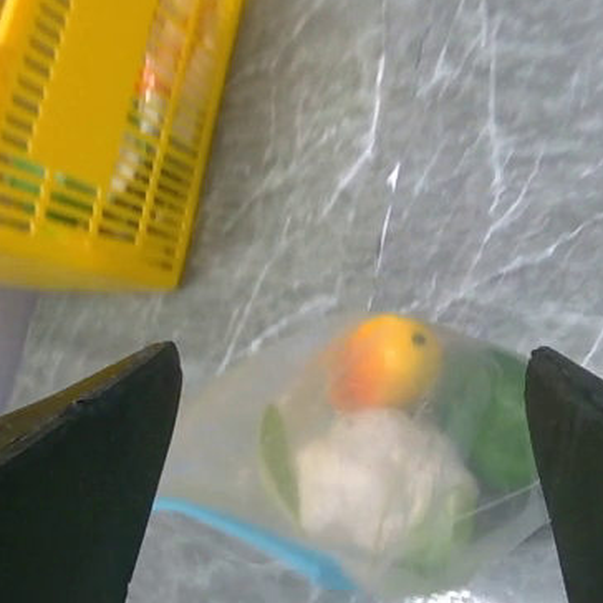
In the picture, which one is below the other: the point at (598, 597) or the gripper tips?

The point at (598, 597).

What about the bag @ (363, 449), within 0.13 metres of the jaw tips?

No.

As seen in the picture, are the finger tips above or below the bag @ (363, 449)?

Above.

